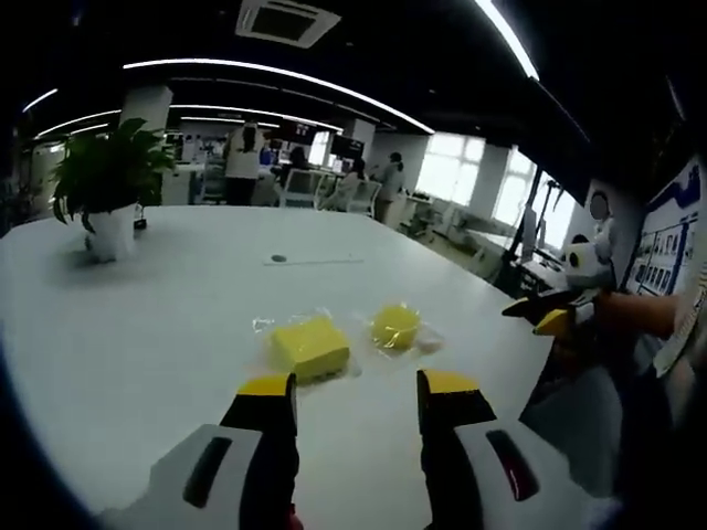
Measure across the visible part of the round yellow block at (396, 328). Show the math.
Actual span ≈ 7.8 cm
Edge pixels: (372, 320), (415, 334)
Span in the image = sqrt((415 - 372)^2 + (334 - 320)^2) = 45 px
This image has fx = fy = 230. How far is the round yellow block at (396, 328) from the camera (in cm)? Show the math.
Depth = focal length * actual span / span in the image = 230 * 7.8 / 45 = 39.9 cm
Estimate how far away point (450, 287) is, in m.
0.68
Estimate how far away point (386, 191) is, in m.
3.73
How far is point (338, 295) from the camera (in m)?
0.50
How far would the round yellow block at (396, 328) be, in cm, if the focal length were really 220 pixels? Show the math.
Depth = focal length * actual span / span in the image = 220 * 7.8 / 45 = 38.1 cm
